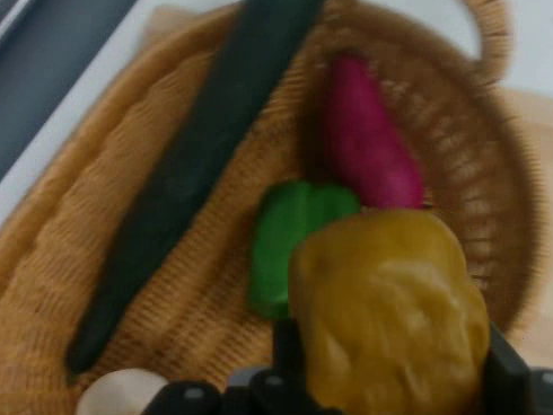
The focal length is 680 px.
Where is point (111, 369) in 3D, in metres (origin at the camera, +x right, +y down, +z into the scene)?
(-0.102, 0.100, 0.420)

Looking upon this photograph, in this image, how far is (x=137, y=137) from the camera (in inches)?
16.62

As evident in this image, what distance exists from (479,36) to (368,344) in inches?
10.09

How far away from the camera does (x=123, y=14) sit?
1.618ft

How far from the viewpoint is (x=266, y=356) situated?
1.365 feet

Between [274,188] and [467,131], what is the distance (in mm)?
117

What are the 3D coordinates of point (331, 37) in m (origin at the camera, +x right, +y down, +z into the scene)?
(0.034, -0.105, 0.427)

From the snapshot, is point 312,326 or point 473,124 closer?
point 312,326

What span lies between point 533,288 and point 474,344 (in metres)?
0.210

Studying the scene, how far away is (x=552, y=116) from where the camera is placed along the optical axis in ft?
1.455

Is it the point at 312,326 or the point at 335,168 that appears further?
the point at 335,168

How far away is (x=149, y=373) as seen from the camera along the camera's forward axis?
0.403m

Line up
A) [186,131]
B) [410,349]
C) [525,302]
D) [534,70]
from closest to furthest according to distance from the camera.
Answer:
[410,349] < [525,302] < [186,131] < [534,70]

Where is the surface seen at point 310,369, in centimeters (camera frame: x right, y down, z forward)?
(0.8, 3.7, 15.3)

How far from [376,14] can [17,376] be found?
29.8 centimetres

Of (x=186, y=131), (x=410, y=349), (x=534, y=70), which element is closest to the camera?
(x=410, y=349)

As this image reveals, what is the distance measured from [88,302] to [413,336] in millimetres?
312

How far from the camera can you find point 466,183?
406mm

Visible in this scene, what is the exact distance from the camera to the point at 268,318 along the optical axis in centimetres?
42.2

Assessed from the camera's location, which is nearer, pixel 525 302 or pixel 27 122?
pixel 525 302

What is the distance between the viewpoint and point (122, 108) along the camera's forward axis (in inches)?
16.28

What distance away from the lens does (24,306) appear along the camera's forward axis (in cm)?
40.0

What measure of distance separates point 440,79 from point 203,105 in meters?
0.138
